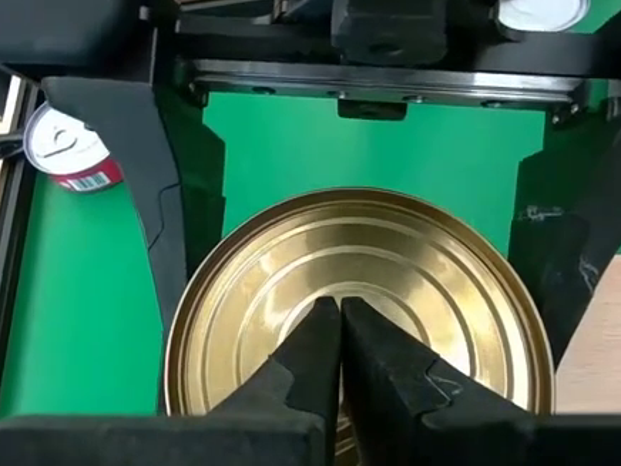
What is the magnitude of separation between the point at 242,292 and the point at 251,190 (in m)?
0.201

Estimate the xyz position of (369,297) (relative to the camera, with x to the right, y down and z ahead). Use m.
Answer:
(0.015, 0.017, 0.119)

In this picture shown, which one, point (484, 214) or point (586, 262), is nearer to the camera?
point (586, 262)

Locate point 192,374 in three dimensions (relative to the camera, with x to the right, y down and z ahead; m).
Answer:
(-0.029, 0.035, 0.113)

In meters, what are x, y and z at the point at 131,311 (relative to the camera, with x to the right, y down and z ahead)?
(-0.113, 0.050, 0.288)

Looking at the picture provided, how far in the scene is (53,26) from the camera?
88mm

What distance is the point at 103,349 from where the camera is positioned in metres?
0.281

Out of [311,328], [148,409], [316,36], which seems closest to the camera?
[311,328]

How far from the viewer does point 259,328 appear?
11.8 cm

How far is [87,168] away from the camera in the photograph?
0.298m

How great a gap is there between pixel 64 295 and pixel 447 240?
0.264m

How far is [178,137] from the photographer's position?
11.3 cm

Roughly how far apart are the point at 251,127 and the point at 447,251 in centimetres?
23.9

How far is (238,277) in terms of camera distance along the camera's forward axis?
11.9 centimetres

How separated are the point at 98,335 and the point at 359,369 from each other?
0.815 ft

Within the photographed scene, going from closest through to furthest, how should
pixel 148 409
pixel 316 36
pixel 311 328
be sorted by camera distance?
pixel 311 328 < pixel 316 36 < pixel 148 409

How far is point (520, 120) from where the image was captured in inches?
12.68

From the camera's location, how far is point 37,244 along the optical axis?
1.007 feet

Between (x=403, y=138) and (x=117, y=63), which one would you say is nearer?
(x=117, y=63)

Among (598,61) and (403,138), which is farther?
(403,138)

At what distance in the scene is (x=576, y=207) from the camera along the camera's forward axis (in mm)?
121

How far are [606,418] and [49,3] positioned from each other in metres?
0.107

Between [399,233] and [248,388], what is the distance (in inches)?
2.73
